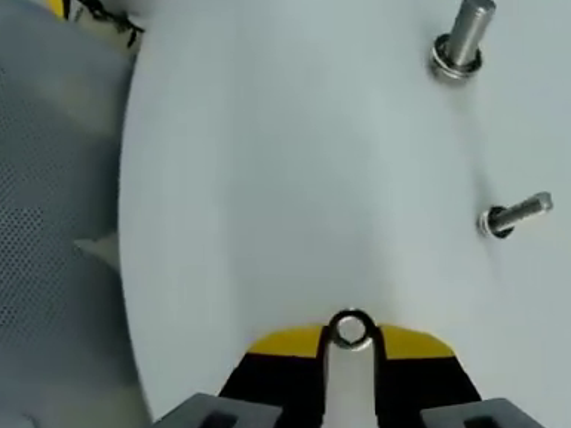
how far away is the large bolt at [460, 36] from the camera in this shot
Answer:
around 13.5 cm
Is the spot at [353, 132] nearer to the camera than the spot at [116, 59], or the other way round?
Answer:
the spot at [353, 132]
Of the spot at [165, 339] and the spot at [525, 359], which lies nearer to the camera?
Answer:
the spot at [525, 359]
Work out how far the washer at [353, 316] is from the camera's viewpoint.
Answer:
around 12.4 cm
Estimate the distance that separates the small bolt at [510, 214] and the large bolt at [460, 36].
Answer:
around 10.3 cm
From the camera's point of view, which is nearer: the spot at [113, 261] or the spot at [559, 261]?
Answer:
the spot at [559, 261]
Could you estimate how far the small bolt at [510, 214] is from the camera?
Answer:
around 12.3 cm
